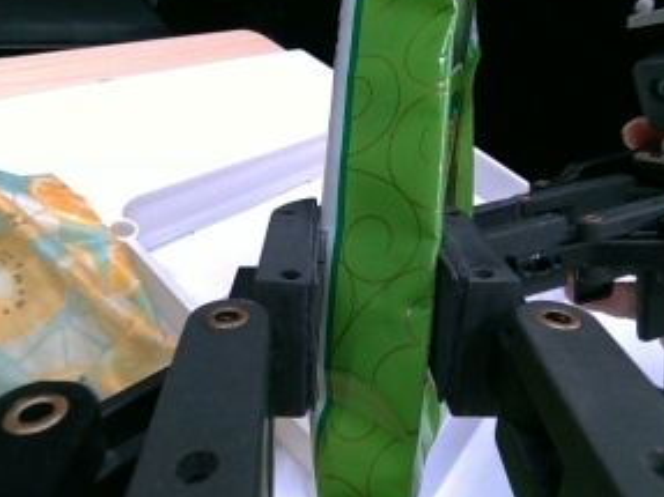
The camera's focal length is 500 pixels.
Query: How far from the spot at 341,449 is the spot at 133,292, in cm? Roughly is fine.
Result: About 18 centimeters apart.
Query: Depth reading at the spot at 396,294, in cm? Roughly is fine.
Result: 9 centimeters, roughly.
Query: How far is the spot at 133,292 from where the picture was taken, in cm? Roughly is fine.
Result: About 24 centimeters.
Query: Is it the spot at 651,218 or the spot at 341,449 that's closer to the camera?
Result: The spot at 341,449, it seems.
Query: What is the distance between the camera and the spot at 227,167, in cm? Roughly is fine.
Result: Somewhere near 34 centimeters.
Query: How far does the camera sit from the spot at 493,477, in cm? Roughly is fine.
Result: Somewhere near 27 centimeters.
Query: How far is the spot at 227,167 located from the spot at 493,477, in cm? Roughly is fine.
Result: They're about 25 centimeters apart.
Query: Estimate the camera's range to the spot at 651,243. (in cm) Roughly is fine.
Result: Around 15 centimeters.
